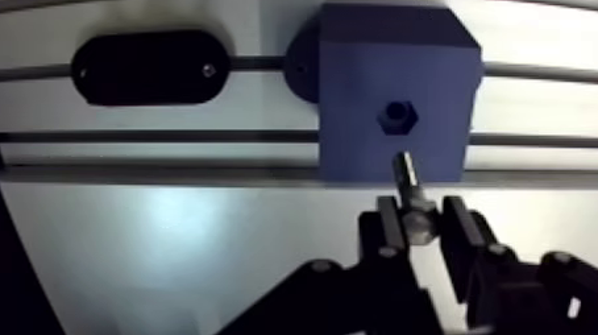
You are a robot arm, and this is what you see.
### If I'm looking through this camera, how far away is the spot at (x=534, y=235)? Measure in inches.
13.7

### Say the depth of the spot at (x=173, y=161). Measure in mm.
342

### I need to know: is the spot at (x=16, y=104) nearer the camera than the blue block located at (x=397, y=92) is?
no

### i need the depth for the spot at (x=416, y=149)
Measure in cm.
24.5

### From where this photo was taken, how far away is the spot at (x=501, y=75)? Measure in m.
0.296

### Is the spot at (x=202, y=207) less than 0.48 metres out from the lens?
yes

